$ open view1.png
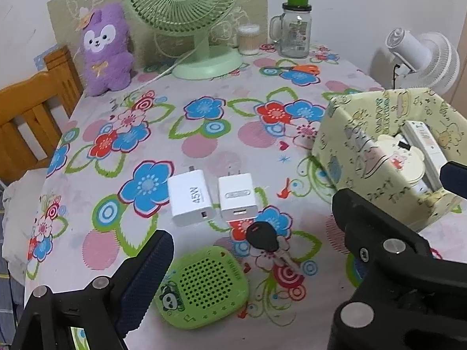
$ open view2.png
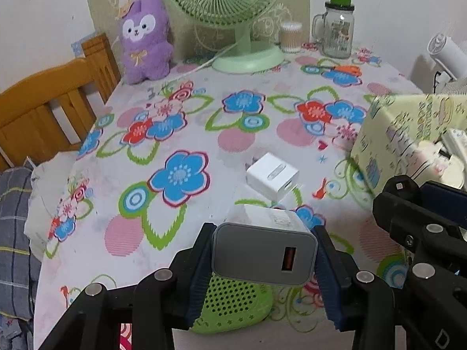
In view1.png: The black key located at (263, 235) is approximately 3 centimeters in width.
